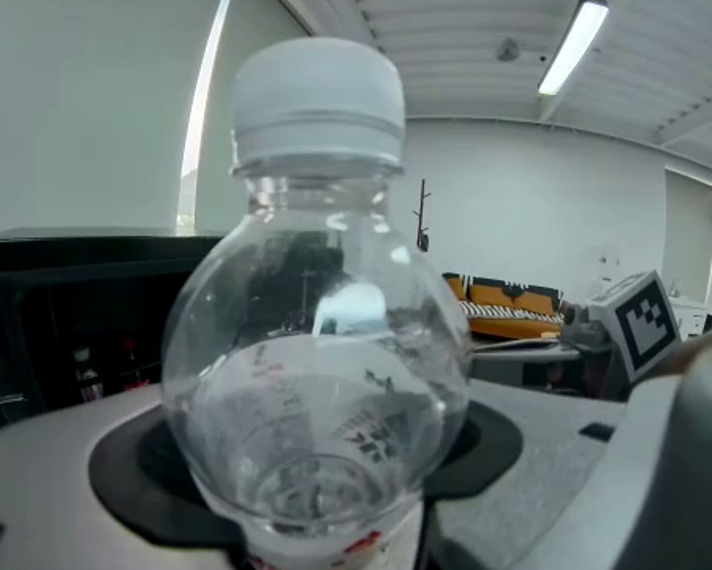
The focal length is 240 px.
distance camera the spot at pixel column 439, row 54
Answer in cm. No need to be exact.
Around 186 centimetres.
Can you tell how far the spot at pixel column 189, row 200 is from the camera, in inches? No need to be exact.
Around 32 inches.
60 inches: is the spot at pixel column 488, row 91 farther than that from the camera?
Yep.
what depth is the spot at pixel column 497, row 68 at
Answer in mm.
Around 1886 millimetres.
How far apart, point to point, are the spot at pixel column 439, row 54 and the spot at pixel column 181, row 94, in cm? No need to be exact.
Around 265 centimetres.
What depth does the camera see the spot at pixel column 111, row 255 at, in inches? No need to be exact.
Around 5 inches.
